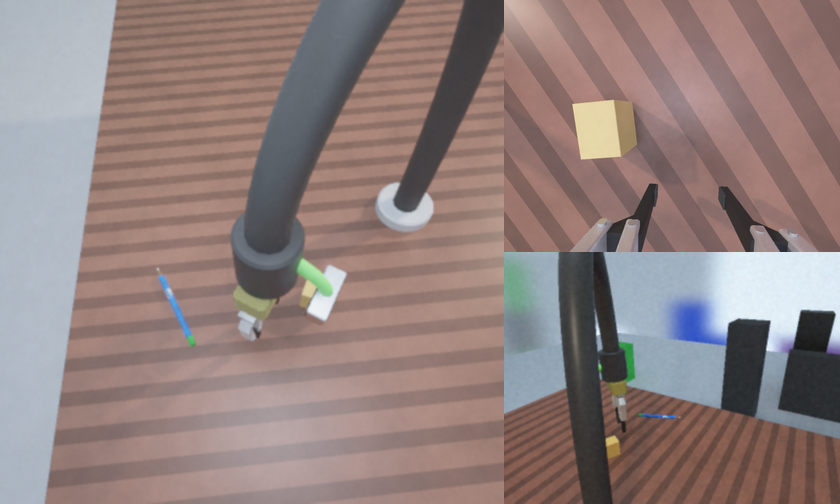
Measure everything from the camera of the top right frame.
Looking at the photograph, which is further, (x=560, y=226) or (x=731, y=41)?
(x=560, y=226)

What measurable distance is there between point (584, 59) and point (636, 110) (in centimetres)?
6.8

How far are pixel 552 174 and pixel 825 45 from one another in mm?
279

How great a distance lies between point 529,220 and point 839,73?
33.1 centimetres

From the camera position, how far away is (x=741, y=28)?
13.6 centimetres

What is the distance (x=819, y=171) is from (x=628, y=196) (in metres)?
0.181

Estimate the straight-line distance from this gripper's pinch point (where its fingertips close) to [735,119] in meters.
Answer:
0.076

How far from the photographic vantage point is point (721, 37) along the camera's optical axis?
13.8 cm

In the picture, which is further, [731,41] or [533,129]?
[533,129]

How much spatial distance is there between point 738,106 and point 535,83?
194 millimetres

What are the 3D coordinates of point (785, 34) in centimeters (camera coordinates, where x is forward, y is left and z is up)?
(13.4, -9.5, 7.7)

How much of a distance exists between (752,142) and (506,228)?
0.277m

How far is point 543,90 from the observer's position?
0.510 feet

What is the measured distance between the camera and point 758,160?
14.7 centimetres

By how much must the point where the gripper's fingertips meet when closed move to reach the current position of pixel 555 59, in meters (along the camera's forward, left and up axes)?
(0.023, 0.123, 0.116)

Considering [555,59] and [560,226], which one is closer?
[555,59]

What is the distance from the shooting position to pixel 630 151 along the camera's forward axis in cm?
15.6

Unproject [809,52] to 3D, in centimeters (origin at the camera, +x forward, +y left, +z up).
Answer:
(13.4, -11.5, 6.2)

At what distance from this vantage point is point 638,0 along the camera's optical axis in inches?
5.49

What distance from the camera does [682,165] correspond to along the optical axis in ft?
0.502

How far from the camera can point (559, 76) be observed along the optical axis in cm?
15.3

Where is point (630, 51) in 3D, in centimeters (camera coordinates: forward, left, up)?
(14.5, 3.7, 6.7)

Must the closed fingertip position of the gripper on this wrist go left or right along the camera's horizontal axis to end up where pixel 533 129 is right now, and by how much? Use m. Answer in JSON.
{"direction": "left", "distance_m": 0.152}

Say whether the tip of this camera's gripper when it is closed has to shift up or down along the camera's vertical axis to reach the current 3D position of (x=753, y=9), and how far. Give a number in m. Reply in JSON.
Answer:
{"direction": "up", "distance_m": 0.150}

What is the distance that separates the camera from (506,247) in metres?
0.180
